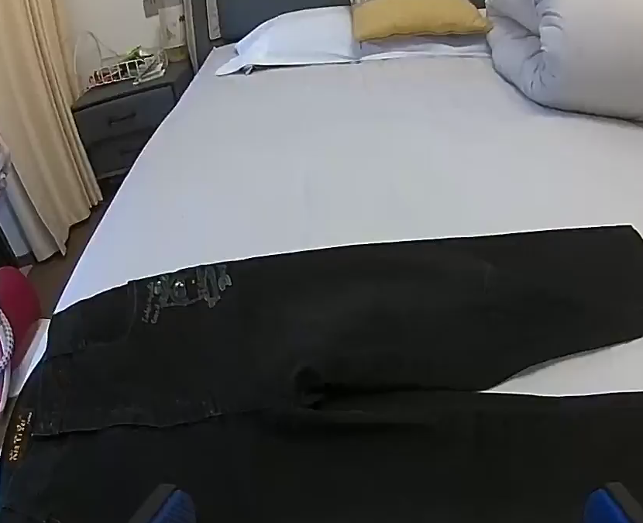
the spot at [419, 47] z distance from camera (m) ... 1.31
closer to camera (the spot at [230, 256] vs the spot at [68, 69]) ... spot at [230, 256]
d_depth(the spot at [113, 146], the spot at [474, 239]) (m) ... 1.27
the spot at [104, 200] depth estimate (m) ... 1.99
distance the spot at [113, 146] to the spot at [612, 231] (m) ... 1.85
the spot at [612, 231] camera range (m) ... 0.55
